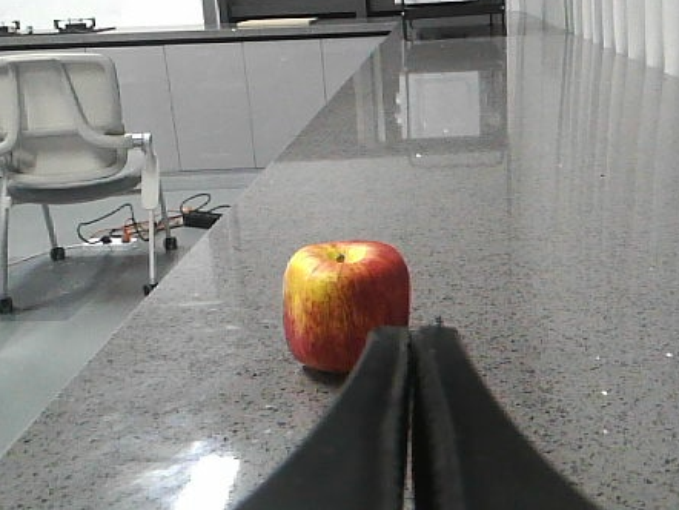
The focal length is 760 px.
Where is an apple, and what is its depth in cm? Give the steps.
Position in the image: (347, 303)
Opposite edges: (283, 307), (409, 307)
Size in the image = 409 - 283 = 126 px
Real size ≈ 6.8 cm
Depth = focal length * real size / size in the image = 760 * 6.8 / 126 = 41.0 cm
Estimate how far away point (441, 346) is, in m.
0.11
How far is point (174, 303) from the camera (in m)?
0.51
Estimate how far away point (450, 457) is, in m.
0.08
